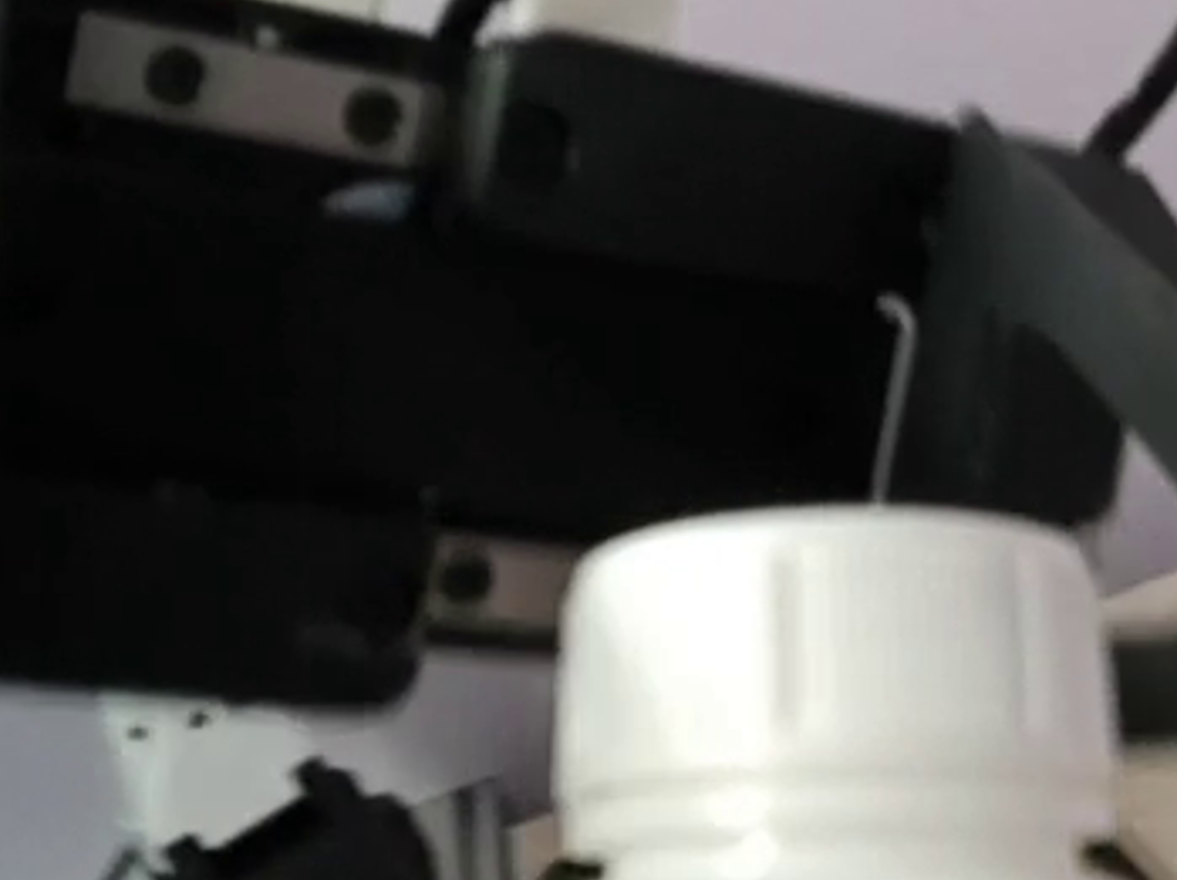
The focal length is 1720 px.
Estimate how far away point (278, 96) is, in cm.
16.0
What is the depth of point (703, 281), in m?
0.176
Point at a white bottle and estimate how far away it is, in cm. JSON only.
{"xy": [838, 760], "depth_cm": 7.4}
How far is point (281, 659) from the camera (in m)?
0.153
